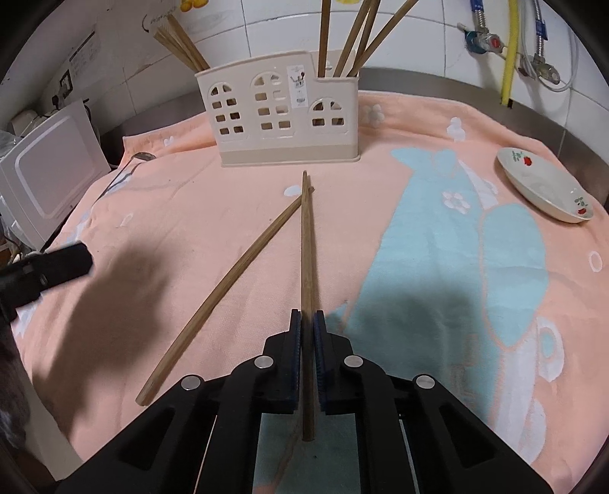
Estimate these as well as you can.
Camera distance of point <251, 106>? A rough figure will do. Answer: About 23 cm
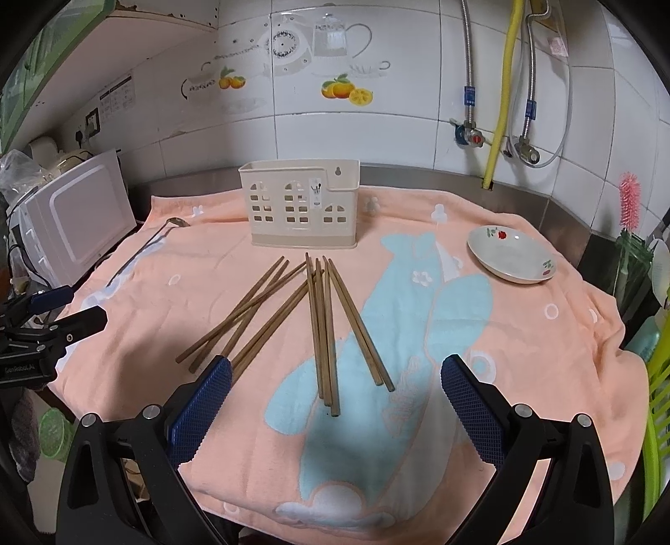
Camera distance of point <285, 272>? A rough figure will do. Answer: About 39 cm
